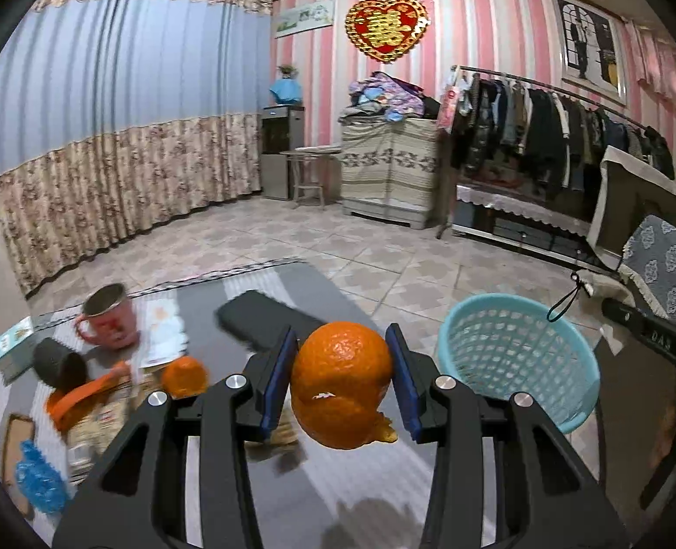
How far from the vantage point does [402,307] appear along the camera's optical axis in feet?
3.864

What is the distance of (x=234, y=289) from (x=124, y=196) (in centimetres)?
215.2

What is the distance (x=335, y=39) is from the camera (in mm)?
1959

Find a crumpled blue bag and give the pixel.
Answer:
[37,476]

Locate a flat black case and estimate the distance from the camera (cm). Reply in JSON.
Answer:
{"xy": [266, 322], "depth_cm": 32.4}

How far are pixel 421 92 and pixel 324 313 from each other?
2218mm

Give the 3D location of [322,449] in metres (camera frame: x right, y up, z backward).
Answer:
(-0.014, -0.151, -0.196)

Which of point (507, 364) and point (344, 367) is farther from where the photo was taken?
point (507, 364)

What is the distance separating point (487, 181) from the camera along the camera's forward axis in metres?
1.901

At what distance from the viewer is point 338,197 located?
2.596 metres

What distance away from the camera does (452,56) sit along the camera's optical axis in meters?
1.590

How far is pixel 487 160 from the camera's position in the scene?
1834 mm

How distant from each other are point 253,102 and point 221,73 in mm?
543

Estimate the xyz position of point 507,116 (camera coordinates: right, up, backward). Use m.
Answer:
(1.098, 1.010, -1.261)

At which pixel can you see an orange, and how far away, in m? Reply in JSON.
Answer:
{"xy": [342, 389], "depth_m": 0.088}

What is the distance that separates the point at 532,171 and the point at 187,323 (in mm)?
2078

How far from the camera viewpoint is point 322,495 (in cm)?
15.8

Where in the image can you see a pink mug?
(109, 317)

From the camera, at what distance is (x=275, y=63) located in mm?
2363

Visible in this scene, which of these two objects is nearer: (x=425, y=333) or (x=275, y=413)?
(x=275, y=413)

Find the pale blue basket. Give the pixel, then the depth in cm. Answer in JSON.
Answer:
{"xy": [519, 359], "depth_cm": 37.5}

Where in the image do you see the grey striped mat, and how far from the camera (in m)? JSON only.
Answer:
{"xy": [297, 489], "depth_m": 0.161}
